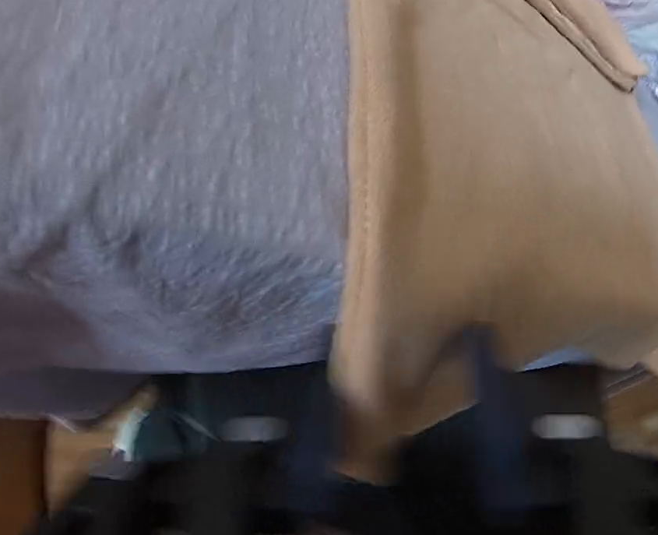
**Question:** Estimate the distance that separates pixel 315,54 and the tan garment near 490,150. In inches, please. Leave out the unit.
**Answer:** 2.7

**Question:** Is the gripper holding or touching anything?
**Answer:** It seems to have hold of the lower edge of the tan cloth.

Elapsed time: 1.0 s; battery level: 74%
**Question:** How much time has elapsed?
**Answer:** 1.0 s

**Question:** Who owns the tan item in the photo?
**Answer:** I can't tell who owns it from the photo.

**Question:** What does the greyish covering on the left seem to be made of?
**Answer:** Soft, textured fabric

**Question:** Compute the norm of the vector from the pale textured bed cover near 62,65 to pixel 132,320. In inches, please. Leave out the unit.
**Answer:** 1.9

